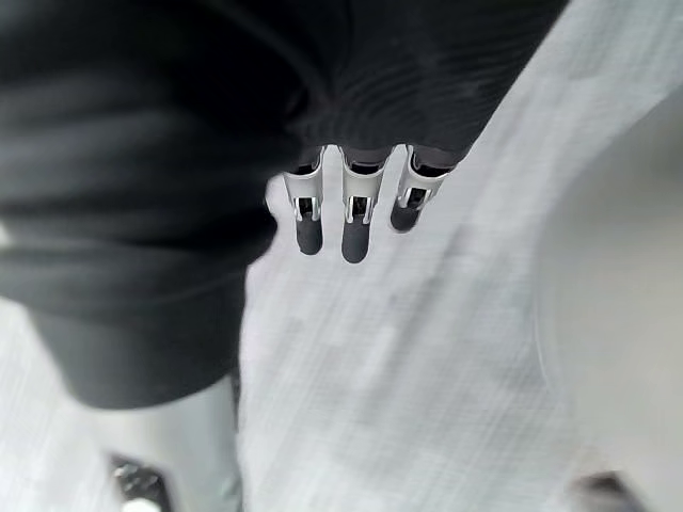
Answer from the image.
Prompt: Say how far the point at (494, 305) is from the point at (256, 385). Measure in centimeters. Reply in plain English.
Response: Between the point at (494, 305) and the point at (256, 385), the distance is 55.8 centimeters.

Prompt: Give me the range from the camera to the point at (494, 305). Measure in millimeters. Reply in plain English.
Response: In this image, the depth of the point at (494, 305) is roughly 517 millimeters.

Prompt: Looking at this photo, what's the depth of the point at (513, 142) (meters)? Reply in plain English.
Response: In camera coordinates, the point at (513, 142) has a depth of 0.530 meters.

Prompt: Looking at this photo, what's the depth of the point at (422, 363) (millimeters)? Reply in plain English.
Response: Seen from the camera, the point at (422, 363) lies at a depth of 568 millimeters.

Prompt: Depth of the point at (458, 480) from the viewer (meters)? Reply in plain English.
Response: The point at (458, 480) sits 0.517 meters from the camera.

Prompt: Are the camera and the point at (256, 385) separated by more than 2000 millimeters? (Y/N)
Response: N

